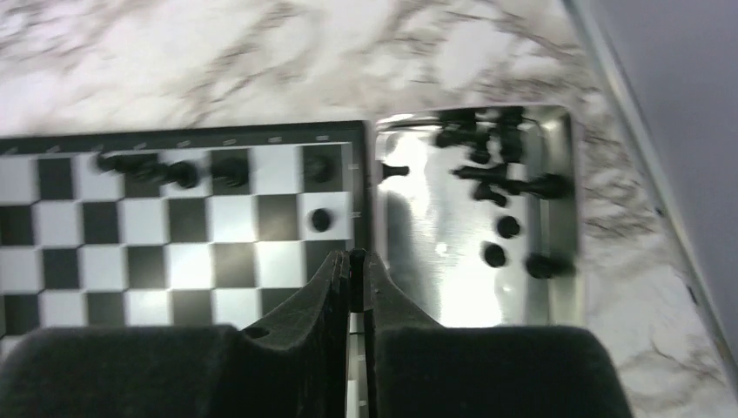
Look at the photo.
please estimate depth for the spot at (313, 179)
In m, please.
About 0.249 m
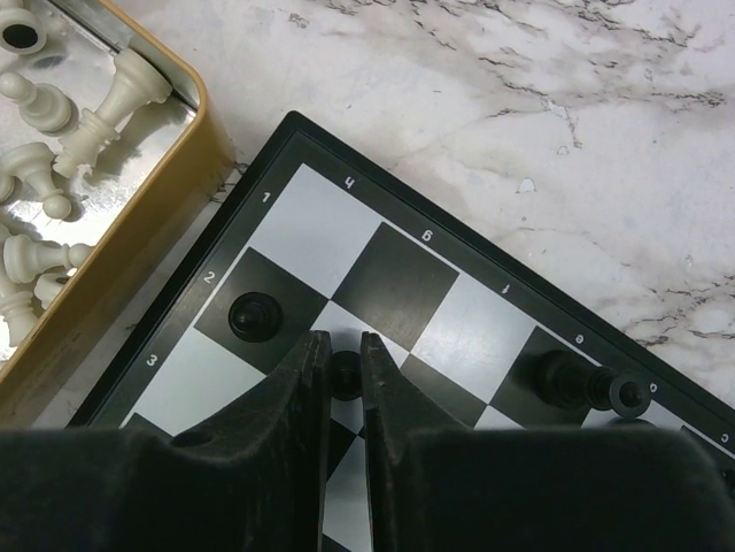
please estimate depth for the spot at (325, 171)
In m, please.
About 0.167 m
